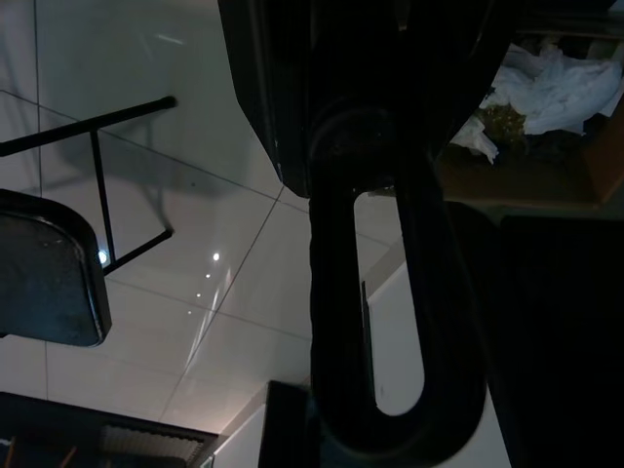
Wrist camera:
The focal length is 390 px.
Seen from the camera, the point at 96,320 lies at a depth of 27.4in.
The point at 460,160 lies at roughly 30.7in from the camera.
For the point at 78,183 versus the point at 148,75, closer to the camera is the point at 148,75.
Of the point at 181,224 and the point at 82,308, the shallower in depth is the point at 82,308.
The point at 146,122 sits 32.7in from the camera.
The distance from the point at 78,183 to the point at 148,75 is 13.4in.
